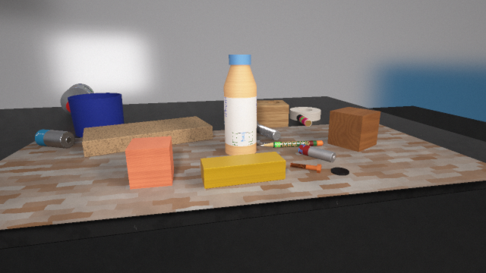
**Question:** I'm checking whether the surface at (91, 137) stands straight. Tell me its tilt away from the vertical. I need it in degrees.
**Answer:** 89

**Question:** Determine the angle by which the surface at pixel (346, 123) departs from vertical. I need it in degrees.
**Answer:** 0

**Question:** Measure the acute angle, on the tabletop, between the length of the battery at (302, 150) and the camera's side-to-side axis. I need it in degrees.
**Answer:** 45

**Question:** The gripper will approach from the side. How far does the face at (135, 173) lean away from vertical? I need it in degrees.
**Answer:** 0

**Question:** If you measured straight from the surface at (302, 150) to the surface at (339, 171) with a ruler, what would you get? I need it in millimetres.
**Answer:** 68

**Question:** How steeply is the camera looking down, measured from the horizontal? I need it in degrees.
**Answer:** 16

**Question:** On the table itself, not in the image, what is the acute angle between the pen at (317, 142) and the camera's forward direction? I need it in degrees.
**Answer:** 84

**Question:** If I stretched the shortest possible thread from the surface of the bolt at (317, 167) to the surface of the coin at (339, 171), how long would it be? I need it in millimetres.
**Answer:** 11

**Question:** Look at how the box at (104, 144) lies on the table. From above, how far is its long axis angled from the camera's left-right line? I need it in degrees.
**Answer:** 27

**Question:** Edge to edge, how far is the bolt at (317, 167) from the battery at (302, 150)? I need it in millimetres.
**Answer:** 29

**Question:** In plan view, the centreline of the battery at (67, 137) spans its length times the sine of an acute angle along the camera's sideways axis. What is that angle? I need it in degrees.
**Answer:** 74

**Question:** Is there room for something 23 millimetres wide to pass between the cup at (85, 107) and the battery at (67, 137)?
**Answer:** yes

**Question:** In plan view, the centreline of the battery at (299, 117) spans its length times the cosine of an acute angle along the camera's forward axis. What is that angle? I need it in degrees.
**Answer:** 9

